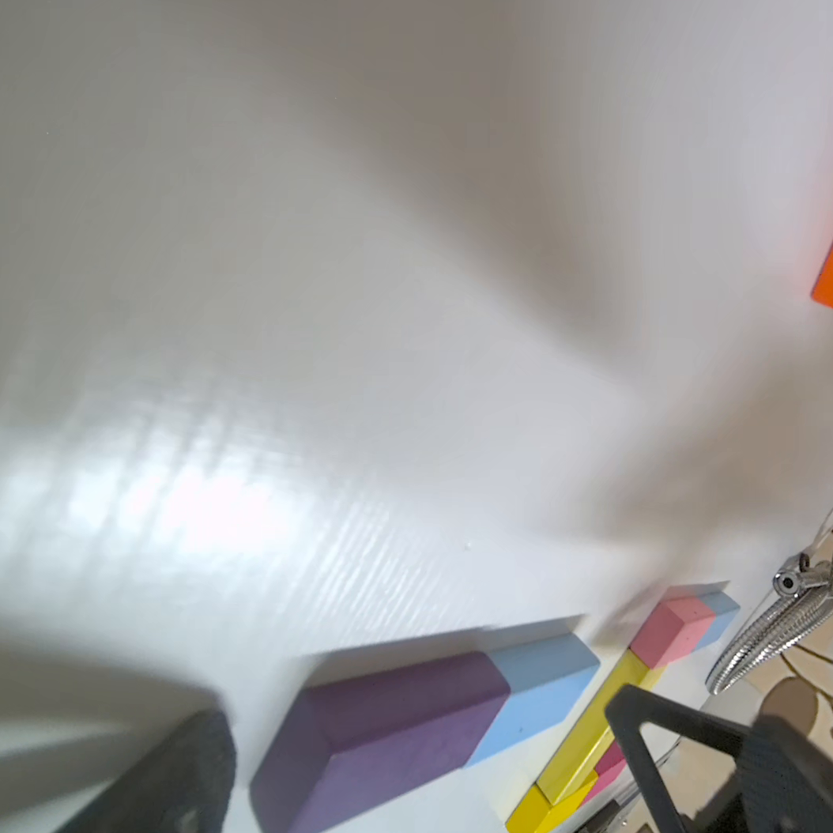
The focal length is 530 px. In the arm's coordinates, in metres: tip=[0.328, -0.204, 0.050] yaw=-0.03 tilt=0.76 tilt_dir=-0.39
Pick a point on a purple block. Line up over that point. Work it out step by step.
Purple block: at (376, 733)
Spot straight below the gripper: (387, 614)
Error right in the picture ≈ -0.013 m
Error up in the picture ≈ -0.012 m
Picture right, in the arm's axes = (cos(yaw), sin(yaw)) = (cos(-0.03), sin(-0.03)) = (1.000, -0.030)
Picture up, in the arm's axes = (-sin(yaw), cos(yaw)) = (0.030, 1.000)
Move = error right · picture right + error up · picture up = -0.013 · (1.000, -0.030) + (-0.012) · (0.030, 1.000) = (-0.013, -0.012) m
New position = tip + move = (0.328, -0.204) + (-0.013, -0.012) = (0.315, -0.216) m
Length of the move = √((-0.013)² + (-0.012)²) = 0.018 m
Lined up already (within 0.02 m)? 0.018 < 0.02, so yes
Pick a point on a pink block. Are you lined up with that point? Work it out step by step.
Pink block: at (682, 617)
Spot straight below the gripper: (387, 614)
Error right in the picture ≈ 0.140 m
Error up in the picture ≈ -0.130 m
Picture right, in the arm's axes = (cos(yaw), sin(yaw)) = (cos(-0.03), sin(-0.03)) = (1.000, -0.030)
Picture up, in the arm's axes = (-sin(yaw), cos(yaw)) = (0.030, 1.000)
Move = error right · picture right + error up · picture up = 0.140 · (1.000, -0.030) + (-0.130) · (0.030, 1.000) = (0.136, -0.134) m
New position = tip + move = (0.328, -0.204) + (0.136, -0.134) = (0.464, -0.338) m
Length of the move = √(0.136² + (-0.134)²) = 0.191 m
Lined up (within 0.02 m)? 0.191 ≥ 0.02, so no
